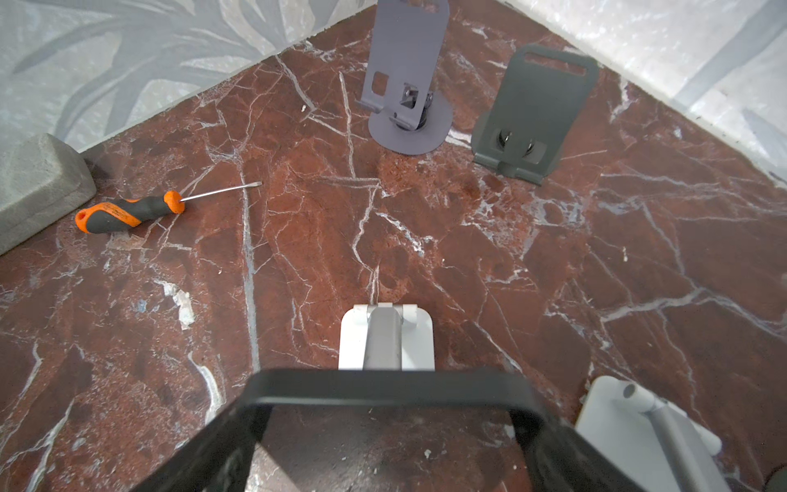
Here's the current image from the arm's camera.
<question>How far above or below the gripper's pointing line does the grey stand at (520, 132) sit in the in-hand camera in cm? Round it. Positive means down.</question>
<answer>-7</answer>
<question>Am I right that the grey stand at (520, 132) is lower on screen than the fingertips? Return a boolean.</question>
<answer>False</answer>
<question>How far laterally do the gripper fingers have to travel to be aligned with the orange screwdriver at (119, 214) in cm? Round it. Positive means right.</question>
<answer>-23</answer>
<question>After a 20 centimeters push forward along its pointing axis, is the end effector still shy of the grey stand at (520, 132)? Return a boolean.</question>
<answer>False</answer>
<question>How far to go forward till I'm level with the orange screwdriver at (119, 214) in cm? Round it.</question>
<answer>16</answer>
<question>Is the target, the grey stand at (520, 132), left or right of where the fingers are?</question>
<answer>right</answer>
